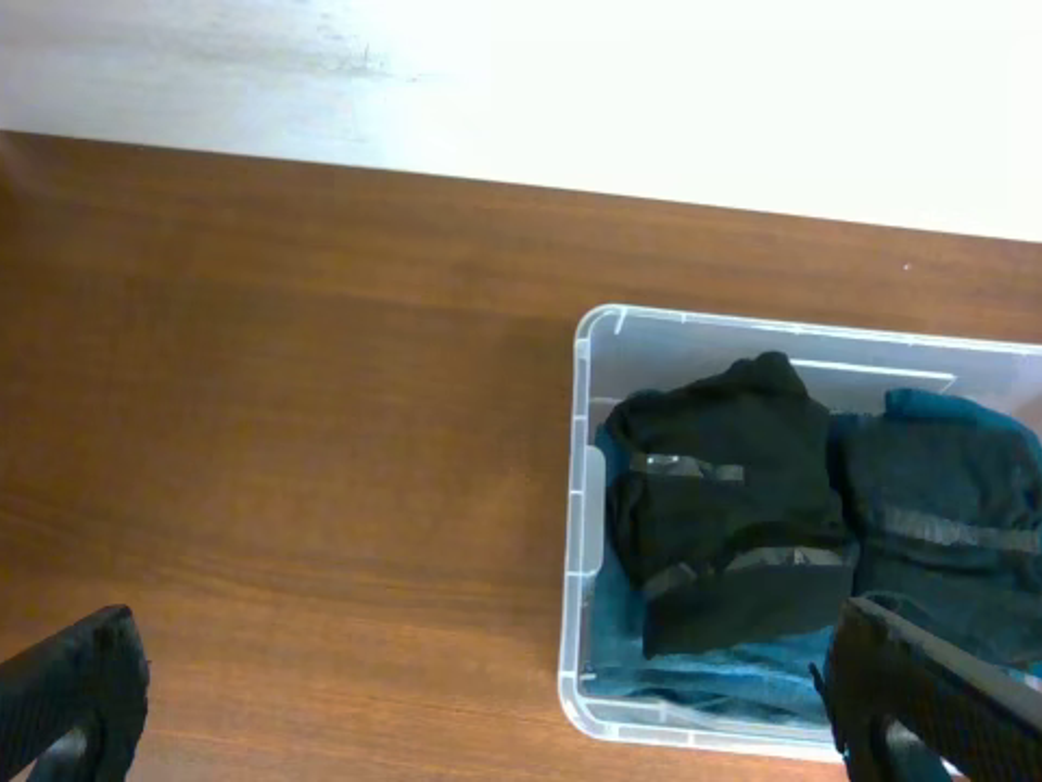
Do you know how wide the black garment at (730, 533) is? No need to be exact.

About 0.15 meters.

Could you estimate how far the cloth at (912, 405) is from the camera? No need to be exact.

About 0.51 meters.

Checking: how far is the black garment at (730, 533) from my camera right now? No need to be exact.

About 0.45 meters.

